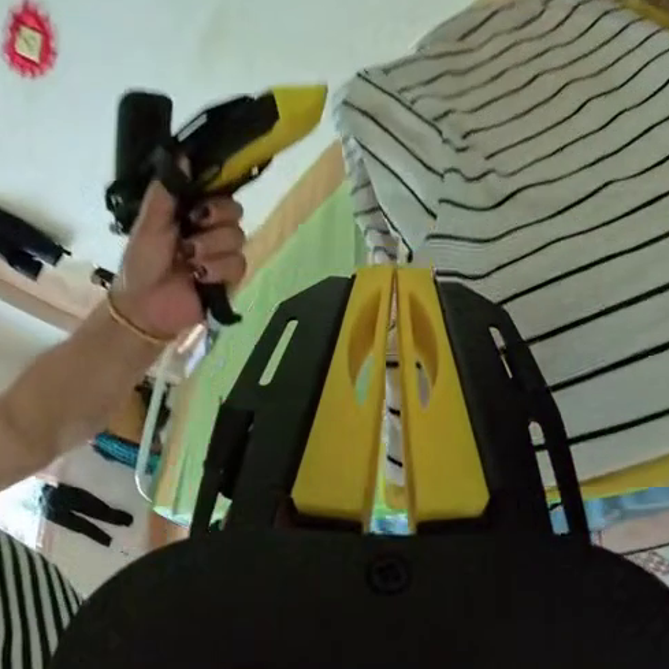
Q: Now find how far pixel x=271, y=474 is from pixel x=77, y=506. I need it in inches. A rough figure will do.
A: 141 in
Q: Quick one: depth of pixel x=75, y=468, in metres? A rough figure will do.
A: 2.79 m
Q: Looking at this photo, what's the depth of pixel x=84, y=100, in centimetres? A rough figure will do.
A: 96 cm
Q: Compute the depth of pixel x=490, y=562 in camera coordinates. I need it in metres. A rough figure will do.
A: 0.05 m
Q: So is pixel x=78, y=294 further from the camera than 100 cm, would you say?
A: Yes
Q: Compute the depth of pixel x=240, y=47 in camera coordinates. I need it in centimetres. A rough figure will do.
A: 85 cm
